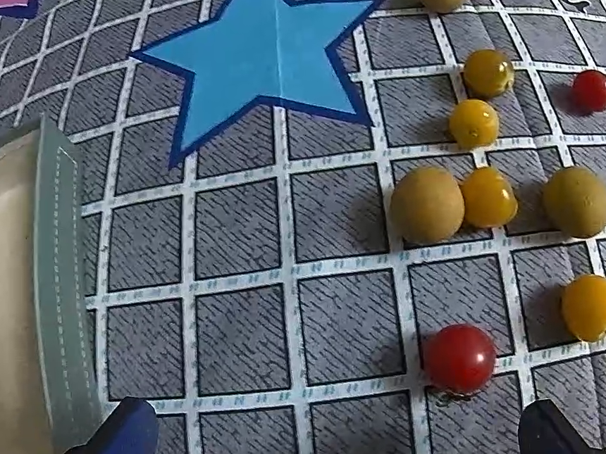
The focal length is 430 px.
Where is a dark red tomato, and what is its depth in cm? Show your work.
Position in the image: (462, 352)
Edges: (448, 391), (469, 325)
Span in pixels = √((469 − 448)² + (391 − 325)²) = 69 px
Actual span ≈ 2.1 cm
Depth = focal length × actual span / span in pixels = 430 × 2.1 / 69 = 13.1 cm
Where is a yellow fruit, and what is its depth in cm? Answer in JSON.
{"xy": [591, 298], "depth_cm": 12.9}
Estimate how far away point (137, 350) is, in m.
0.152
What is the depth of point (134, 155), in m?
0.176
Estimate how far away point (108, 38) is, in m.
0.202
